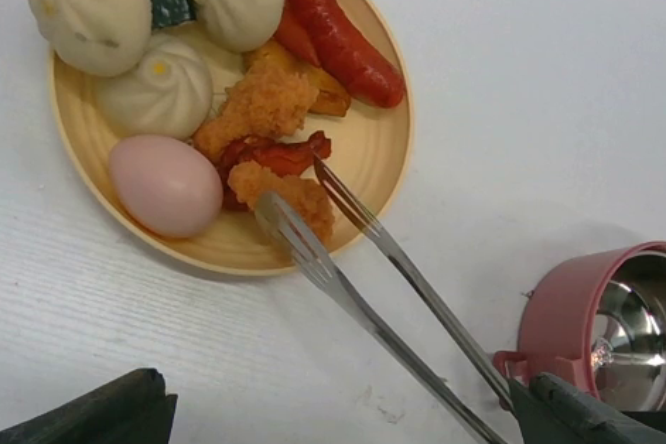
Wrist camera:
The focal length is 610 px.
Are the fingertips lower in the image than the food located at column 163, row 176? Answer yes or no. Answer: Yes.
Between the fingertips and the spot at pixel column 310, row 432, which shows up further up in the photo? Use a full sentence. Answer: In the photo, the fingertips appear further up.
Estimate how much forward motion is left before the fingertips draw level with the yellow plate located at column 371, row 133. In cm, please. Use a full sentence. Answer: In the pointing direction, the distance still to close between the jaws and the yellow plate located at column 371, row 133 is 24.7 centimetres.
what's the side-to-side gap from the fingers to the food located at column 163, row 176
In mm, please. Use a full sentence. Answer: Measured left/right from the fingertips, the food located at column 163, row 176 sits 95 millimetres left.
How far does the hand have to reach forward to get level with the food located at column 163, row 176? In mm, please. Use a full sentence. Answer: The remaining forward travel before the fingers are even with the food located at column 163, row 176 is 157 millimetres.
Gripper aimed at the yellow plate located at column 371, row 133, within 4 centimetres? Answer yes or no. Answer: No.
